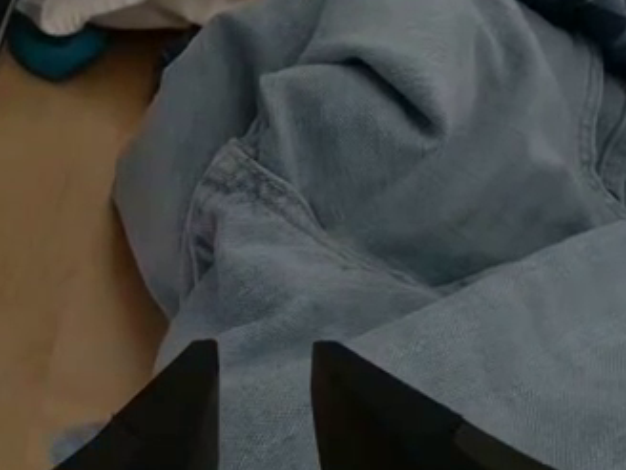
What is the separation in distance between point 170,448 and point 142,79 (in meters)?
0.330

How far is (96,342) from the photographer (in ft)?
0.819

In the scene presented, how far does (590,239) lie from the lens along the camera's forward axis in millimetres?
225

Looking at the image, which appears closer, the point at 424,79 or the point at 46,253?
the point at 424,79

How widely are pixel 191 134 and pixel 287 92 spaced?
0.045 metres

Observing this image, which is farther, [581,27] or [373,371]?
[581,27]

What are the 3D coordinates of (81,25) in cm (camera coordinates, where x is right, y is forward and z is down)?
(-13.1, 33.6, -11.8)

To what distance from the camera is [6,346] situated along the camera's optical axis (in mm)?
236

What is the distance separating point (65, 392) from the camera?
23.2 centimetres

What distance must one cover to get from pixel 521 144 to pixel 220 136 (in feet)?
0.381

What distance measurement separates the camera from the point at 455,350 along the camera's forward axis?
0.181 meters

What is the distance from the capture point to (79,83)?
0.344 m

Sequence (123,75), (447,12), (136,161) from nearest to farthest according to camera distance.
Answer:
1. (447,12)
2. (136,161)
3. (123,75)

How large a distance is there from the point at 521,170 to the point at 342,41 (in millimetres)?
97

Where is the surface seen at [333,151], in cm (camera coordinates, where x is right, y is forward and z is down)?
(0.5, 20.0, -2.6)

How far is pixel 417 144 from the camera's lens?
7.83 inches

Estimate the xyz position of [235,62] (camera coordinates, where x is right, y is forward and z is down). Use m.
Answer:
(-0.029, 0.225, -0.062)

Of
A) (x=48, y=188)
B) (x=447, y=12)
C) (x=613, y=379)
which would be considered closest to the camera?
(x=613, y=379)

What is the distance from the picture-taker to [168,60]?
34.8 centimetres

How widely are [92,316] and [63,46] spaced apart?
170mm

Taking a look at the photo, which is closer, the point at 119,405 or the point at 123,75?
the point at 119,405

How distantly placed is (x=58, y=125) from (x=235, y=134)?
0.149 metres

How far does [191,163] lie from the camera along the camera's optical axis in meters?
0.224
